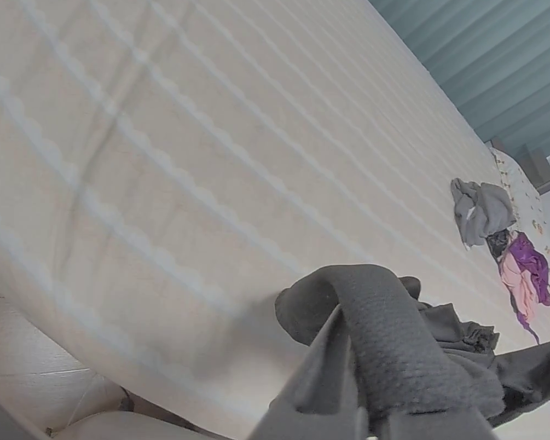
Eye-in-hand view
[request] What distance separates the point at (259, 42) from the camera?
[reply] 43.4 centimeters
[request] From this vantage point, how far off is the point at (378, 91)?
[reply] 63.1 centimeters
[request] how far between the point at (210, 186) and the point at (359, 242)
[reply] 21.7 centimeters
